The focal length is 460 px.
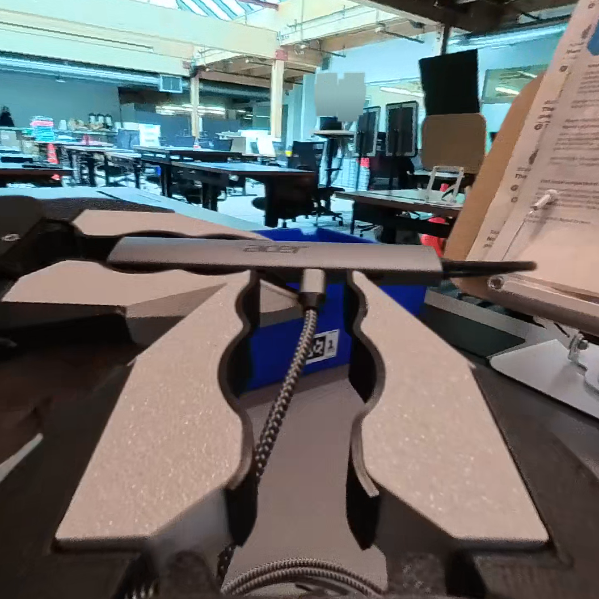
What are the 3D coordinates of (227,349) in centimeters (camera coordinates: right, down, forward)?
(-1.5, 1.1, 9.7)

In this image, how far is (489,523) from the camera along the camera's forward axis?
0.063m

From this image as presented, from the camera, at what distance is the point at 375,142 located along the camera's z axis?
10.207 ft

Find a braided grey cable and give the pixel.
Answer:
(282, 395)

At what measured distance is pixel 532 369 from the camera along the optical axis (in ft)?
1.533

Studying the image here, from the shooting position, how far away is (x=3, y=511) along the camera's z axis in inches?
2.56

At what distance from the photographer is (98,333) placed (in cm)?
14.8

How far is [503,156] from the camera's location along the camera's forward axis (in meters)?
0.445

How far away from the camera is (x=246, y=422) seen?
0.263 ft

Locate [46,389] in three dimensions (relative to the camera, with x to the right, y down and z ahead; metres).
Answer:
(-0.100, 0.036, 0.181)

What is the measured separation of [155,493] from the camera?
0.067 m
